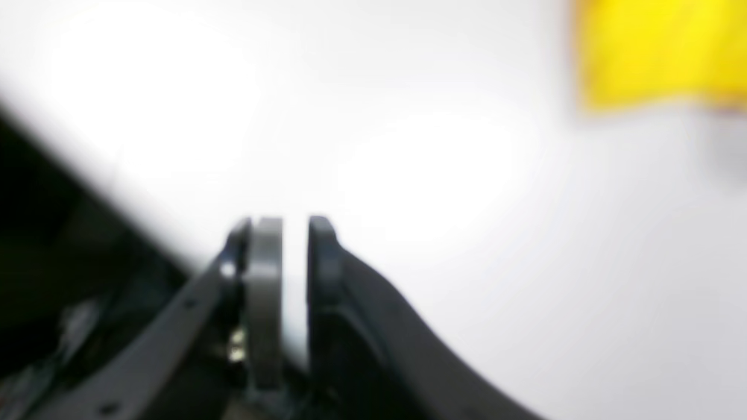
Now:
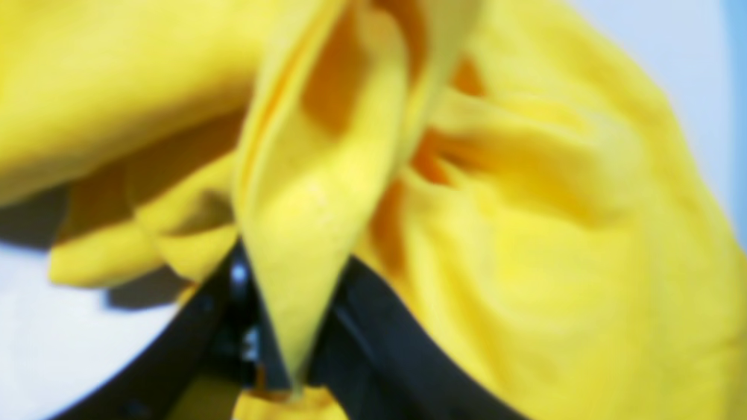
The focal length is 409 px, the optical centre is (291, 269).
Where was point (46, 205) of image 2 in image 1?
out of view
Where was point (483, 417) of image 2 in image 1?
on the gripper
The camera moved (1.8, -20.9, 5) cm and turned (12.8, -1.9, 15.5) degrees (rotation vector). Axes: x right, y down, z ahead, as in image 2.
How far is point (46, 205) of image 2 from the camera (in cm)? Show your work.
In image 1: out of view, so can't triangulate
Estimated depth ≈ 16.1 cm
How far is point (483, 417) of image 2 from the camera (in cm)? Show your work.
In image 1: it moves with the camera, so can't triangulate
Estimated depth ≈ 5.5 cm
